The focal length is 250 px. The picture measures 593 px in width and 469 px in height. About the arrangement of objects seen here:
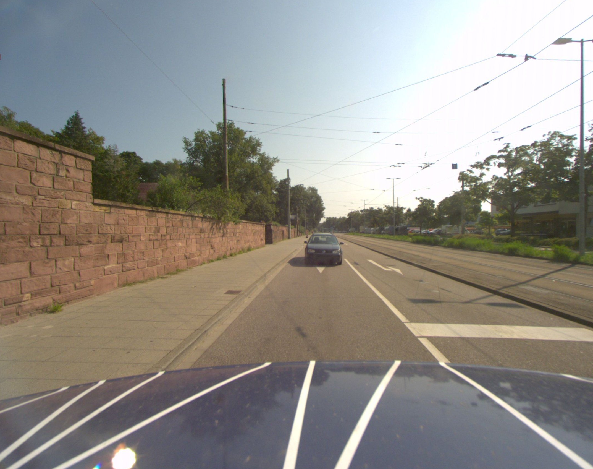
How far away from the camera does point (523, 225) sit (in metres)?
36.3

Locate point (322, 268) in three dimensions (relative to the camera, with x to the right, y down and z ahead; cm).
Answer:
(121, 152, 1108)

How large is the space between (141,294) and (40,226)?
2.39 metres

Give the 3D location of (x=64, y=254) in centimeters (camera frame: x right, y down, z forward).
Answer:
(-415, 36, 483)

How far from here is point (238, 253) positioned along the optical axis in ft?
47.3

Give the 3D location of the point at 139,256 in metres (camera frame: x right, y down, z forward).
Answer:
(-4.02, 0.57, 6.79)

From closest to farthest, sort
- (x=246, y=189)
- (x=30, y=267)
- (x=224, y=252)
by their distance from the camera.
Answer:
(x=30, y=267), (x=224, y=252), (x=246, y=189)

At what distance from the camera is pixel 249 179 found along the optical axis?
44.4 m

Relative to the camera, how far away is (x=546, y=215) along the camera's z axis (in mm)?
31943

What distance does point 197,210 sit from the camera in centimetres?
1303

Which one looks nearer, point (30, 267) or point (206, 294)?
point (30, 267)

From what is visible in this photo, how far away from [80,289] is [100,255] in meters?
0.80

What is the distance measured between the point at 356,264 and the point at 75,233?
10.6 metres

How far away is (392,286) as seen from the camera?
299 inches

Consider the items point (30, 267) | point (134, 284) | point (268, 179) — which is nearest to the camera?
point (30, 267)

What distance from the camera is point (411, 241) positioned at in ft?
100

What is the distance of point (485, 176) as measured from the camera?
1156 inches

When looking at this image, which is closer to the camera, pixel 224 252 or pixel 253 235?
pixel 224 252

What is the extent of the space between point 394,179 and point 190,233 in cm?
3858

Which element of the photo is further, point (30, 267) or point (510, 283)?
point (510, 283)

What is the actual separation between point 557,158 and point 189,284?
29.2m

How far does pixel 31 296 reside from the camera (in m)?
4.33

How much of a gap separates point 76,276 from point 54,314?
741 millimetres
